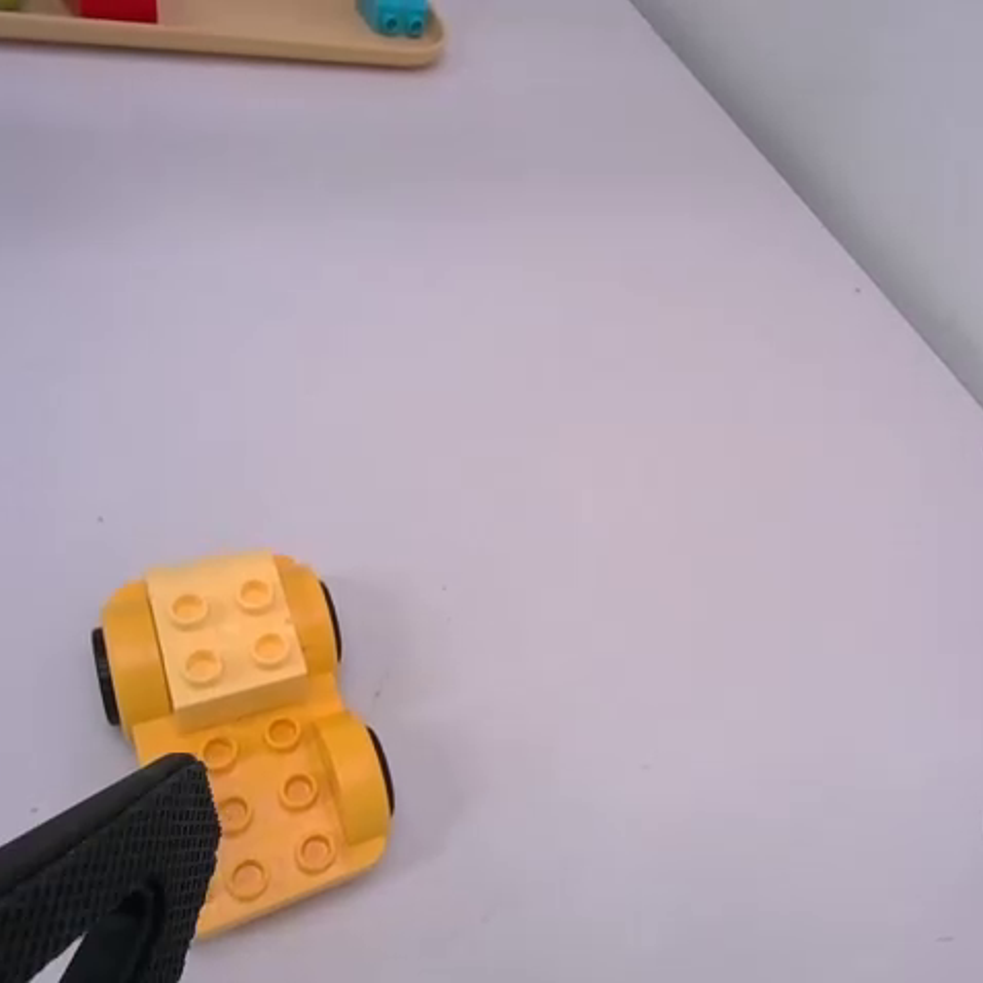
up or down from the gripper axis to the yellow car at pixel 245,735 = down
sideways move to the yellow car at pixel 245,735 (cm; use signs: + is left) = 9.2
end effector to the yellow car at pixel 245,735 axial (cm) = 9.1
